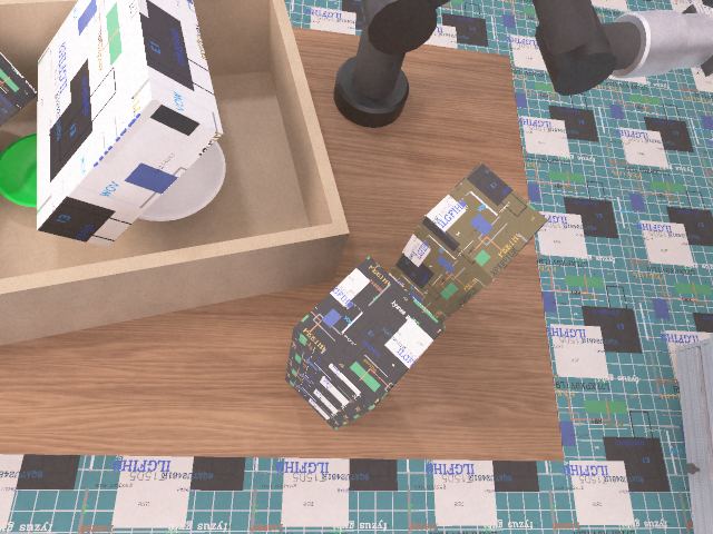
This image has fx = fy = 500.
> i need the depth for the box seen at column 358, row 344
It's about 0.311 meters away.
> i need the depth for the surface at column 465, row 237
It's about 0.363 meters away.
> i need the depth for the surface at column 159, row 134
It's about 0.370 meters away.
> i need the depth for the surface at column 613, row 32
It's about 0.571 meters away.
> i need the depth for the surface at column 513, row 60
It's about 1.809 meters away.
> i need the depth for the surface at column 260, row 21
It's about 0.557 meters away.
> how much further is the surface at column 244, row 511 than the surface at column 308, row 112 from the cam
Close to 0.675 meters.
> Give the 3D distance separating the surface at column 260, row 21 and the box seen at column 358, row 344.
Approximately 0.419 meters.
